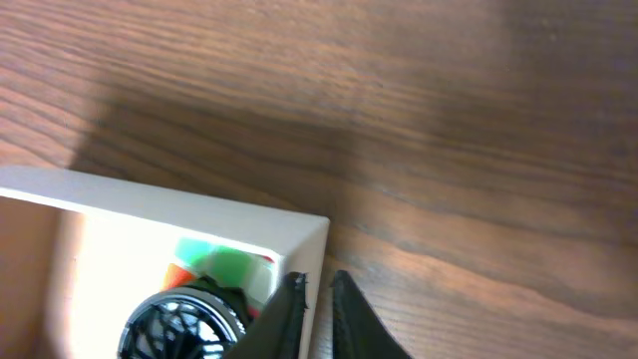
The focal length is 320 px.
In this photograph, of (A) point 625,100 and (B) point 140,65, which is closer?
(A) point 625,100

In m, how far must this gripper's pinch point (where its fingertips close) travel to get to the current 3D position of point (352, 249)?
0.098

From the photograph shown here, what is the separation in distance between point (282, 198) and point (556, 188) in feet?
0.502

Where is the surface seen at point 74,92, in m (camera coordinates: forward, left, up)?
(0.224, 0.169, 0.060)

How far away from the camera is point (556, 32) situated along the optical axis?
17.6 cm

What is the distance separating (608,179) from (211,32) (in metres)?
0.246

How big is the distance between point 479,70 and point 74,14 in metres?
0.273

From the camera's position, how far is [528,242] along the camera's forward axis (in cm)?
17.5

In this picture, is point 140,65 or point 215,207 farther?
point 140,65

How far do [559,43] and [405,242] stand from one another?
0.455 feet

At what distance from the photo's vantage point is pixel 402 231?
0.610 ft

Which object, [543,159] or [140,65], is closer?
[543,159]

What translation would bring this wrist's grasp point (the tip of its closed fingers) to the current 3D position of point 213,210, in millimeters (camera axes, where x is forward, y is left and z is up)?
(67, 51, 18)

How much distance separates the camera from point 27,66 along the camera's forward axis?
23.0 cm

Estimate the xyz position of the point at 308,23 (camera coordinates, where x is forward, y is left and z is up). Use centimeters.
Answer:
(19.9, 0.5, 9.6)

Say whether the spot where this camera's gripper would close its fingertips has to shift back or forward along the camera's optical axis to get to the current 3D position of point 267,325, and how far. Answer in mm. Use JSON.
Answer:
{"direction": "back", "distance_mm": 28}

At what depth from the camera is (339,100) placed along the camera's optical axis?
0.194 m

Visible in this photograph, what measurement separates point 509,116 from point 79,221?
0.277m

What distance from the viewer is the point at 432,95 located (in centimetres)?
18.6

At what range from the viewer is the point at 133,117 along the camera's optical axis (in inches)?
8.50

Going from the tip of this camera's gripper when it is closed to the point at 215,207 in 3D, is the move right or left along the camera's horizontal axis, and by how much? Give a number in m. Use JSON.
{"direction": "left", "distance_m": 0.053}

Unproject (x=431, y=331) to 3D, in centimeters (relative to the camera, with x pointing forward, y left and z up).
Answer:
(18.1, -6.5, -8.7)

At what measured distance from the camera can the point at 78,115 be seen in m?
0.222

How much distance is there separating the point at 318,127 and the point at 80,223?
0.172 metres

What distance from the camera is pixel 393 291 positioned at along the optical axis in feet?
0.608
